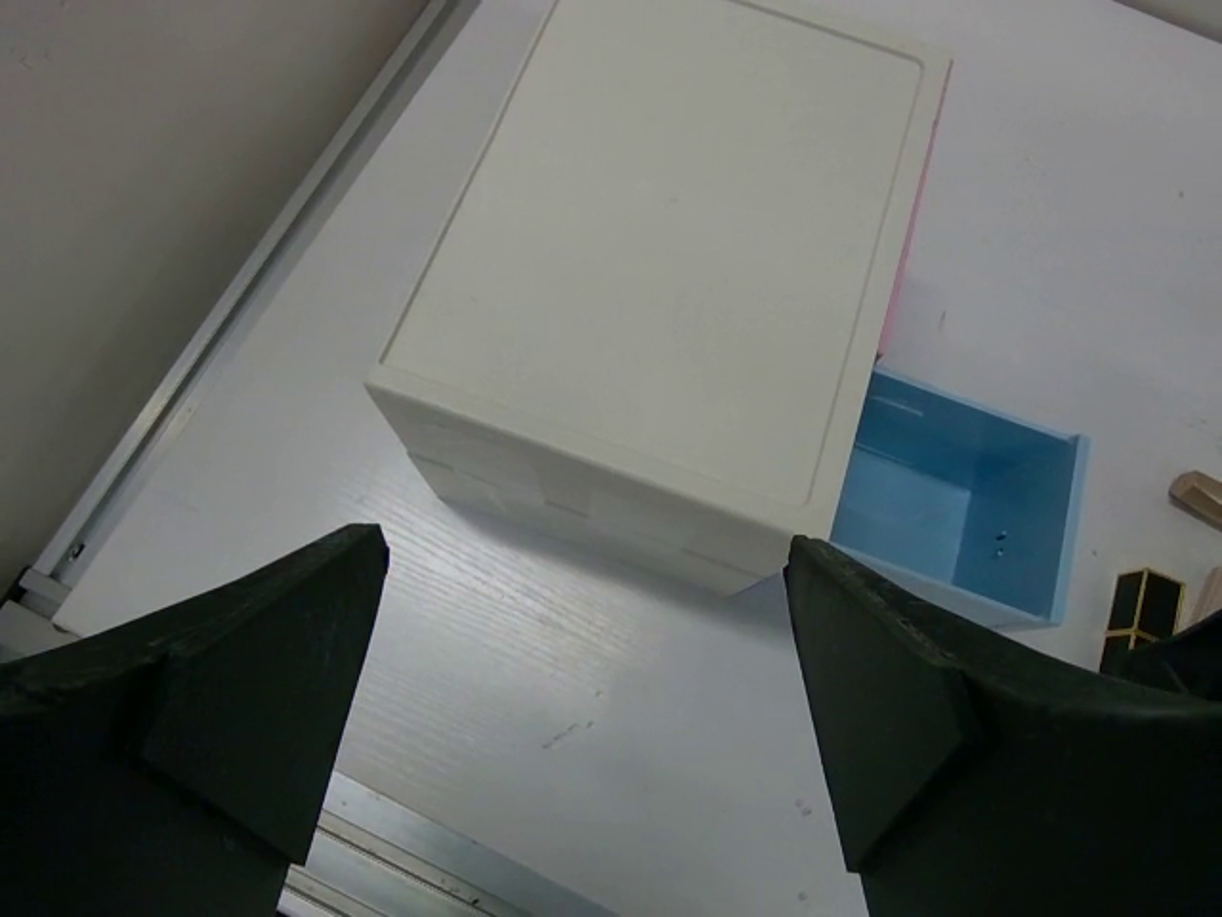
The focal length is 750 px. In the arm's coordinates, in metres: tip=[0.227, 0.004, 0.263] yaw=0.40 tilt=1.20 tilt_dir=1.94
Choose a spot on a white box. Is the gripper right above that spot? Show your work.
White box: at (625, 363)
Where the gripper would land: (557, 650)
Gap right in the image ≈ 0.018 m
Gap up in the image ≈ 0.087 m
Image right, in the arm's axes = (cos(yaw), sin(yaw)) = (cos(0.40), sin(0.40)) = (0.921, 0.389)
Image up, in the arm's axes = (-sin(yaw), cos(yaw)) = (-0.389, 0.921)
Move = gap right * image right + gap up * image up = 0.018 * (0.921, 0.389) + 0.087 * (-0.389, 0.921) = (-0.017, 0.087) m
Target = tip + move = (0.227, 0.004) + (-0.017, 0.087) = (0.210, 0.091) m
Distance to move = sqrt((-0.017)^2 + 0.087^2) = 0.089 m
Lined up (within 0.02 m)? 0.089 >= 0.02, so no
